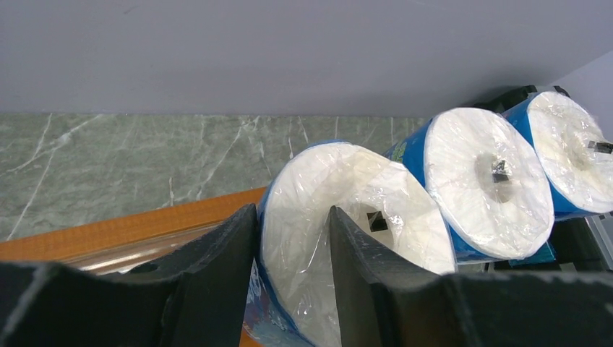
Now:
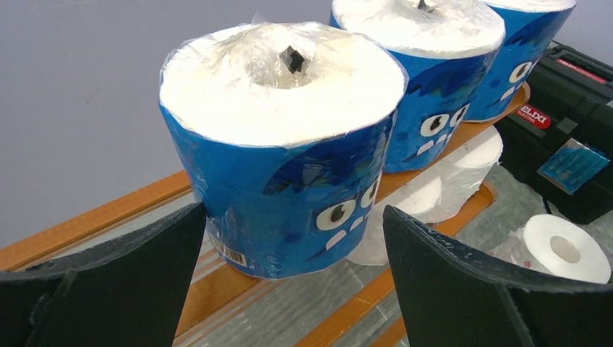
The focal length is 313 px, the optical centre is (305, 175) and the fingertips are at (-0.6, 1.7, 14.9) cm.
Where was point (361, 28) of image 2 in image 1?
[441, 192]
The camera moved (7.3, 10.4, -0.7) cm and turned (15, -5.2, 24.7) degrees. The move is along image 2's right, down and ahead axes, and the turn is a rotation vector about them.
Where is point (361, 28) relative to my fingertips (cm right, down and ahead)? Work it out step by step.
In image 1: (441, 192)
Lens distortion: small
Without the rotation = (441, 192) rotated by (-15, 5.2, -24.7) degrees = (492, 207)
Parallax in y = 207 − 28 = 179 px
Pixels from centre = 207 − 175 = 32 px
Depth = (focal length × move down − pixels from centre × move ahead) / parallax = (313 × 10.4 − 32 × (-0.7)) / 179 = (3255.2 − (-22.4)) / 179 = 3277.6 / 179 = 18.3 cm
Right of the camera = (x − centre x) × depth / focal length = (361 − 305) × 18.3 / 313 = 3.3 cm
Down from the camera = (y − centre y) × depth / focal length = (28 − 175) × 18.3 / 313 = -8.6 cm
Offset = (right, down, depth) − fingertips = (3.3, -8.6, 18.3) − (-0.6, 1.7, 14.9) = (3.9, -10.3, 3.4) cm
Would the fingertips close on that exact spot? no
